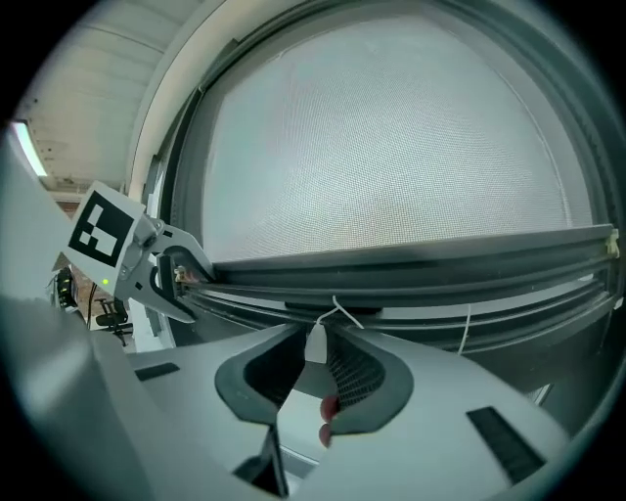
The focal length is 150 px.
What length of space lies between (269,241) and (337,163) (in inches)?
6.39

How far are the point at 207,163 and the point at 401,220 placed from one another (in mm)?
535

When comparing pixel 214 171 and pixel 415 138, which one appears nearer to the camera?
pixel 415 138

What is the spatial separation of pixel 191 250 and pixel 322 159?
0.756 feet

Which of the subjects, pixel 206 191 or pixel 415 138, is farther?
pixel 206 191

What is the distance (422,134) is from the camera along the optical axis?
0.449 ft

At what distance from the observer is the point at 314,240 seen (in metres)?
0.207

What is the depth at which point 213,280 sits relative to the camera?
19.4 cm

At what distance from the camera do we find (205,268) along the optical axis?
0.186 metres

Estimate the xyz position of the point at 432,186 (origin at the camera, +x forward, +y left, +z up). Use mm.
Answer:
(139, -137, 77)

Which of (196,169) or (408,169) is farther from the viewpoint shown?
(196,169)

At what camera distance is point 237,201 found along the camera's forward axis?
0.286 m

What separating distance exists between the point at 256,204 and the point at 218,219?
143 mm

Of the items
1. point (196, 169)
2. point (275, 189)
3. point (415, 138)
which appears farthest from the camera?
point (196, 169)

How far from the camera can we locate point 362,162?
0.571 feet

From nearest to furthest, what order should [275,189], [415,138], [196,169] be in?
[415,138], [275,189], [196,169]

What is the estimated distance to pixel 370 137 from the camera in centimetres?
16.7

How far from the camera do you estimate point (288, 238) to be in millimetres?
227

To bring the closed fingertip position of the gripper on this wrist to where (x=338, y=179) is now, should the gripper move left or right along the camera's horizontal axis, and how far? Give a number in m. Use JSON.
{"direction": "right", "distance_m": 0.038}

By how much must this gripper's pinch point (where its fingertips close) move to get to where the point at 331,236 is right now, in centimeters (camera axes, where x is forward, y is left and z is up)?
(8.9, -2.7, 7.4)

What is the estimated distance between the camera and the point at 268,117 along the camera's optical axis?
250 mm

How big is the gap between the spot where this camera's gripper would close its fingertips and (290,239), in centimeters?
14.2

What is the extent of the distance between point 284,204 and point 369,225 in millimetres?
137

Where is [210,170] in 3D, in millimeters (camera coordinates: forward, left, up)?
(348, 310, 238)

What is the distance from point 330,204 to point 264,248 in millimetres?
135

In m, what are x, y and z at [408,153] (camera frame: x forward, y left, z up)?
(0.148, -0.115, 0.124)
